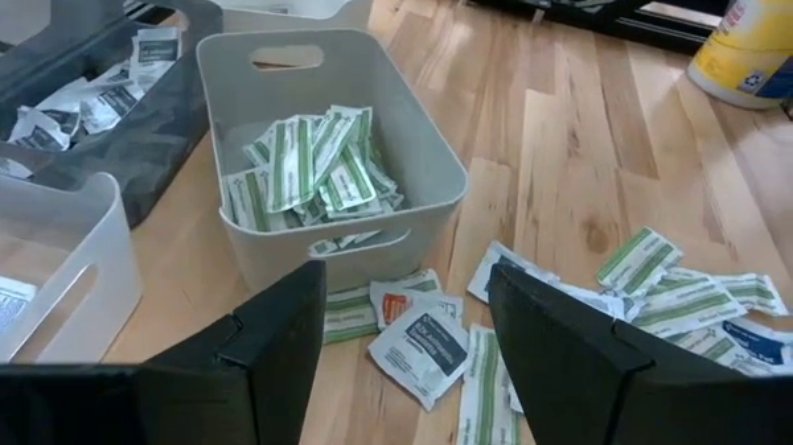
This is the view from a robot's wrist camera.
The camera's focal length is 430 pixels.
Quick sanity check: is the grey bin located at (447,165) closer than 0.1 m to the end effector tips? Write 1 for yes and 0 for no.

0

